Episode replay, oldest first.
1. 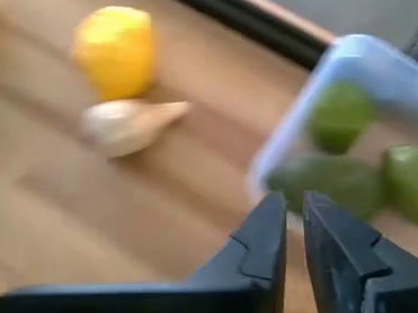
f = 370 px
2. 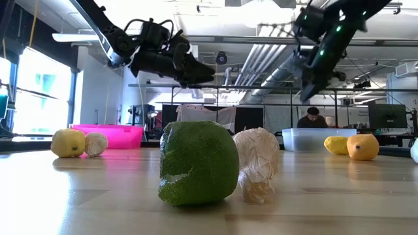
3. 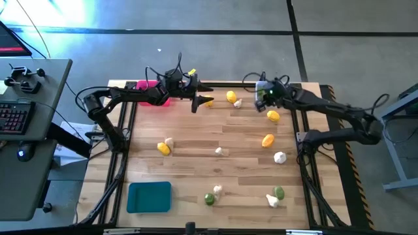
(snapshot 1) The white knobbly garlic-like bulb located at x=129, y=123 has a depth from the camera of 0.238 metres.
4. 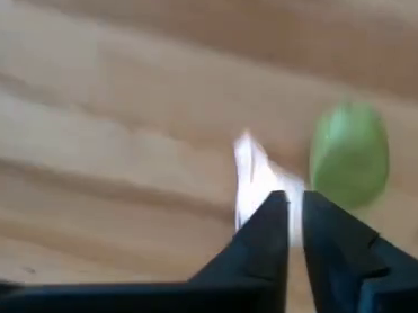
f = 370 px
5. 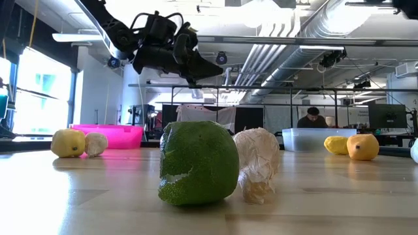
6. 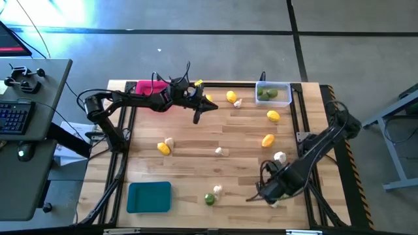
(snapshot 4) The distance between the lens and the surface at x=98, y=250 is 0.254 metres.
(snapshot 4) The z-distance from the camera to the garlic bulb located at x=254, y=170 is 0.207 metres.
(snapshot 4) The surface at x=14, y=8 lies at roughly 0.193 metres from the camera.
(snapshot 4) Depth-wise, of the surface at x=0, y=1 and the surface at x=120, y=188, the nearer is the surface at x=0, y=1.
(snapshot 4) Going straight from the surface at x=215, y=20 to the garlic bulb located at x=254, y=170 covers 0.083 metres.
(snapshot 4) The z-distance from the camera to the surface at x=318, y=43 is 0.180 metres.
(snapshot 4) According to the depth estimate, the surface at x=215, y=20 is 0.182 metres from the camera.
